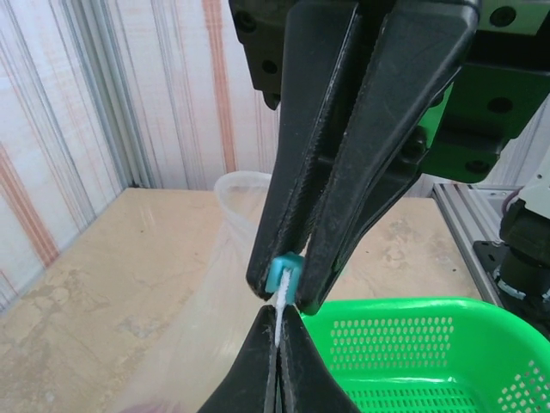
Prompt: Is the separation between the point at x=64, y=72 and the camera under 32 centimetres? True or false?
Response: False

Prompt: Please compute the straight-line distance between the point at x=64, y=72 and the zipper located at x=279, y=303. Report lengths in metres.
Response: 0.737 metres

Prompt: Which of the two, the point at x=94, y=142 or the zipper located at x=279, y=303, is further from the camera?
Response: The point at x=94, y=142

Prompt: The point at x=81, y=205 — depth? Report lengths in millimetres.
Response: 695 millimetres

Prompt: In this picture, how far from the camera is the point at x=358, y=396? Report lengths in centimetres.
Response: 37.2 centimetres

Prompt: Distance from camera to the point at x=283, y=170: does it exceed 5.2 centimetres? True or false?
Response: True

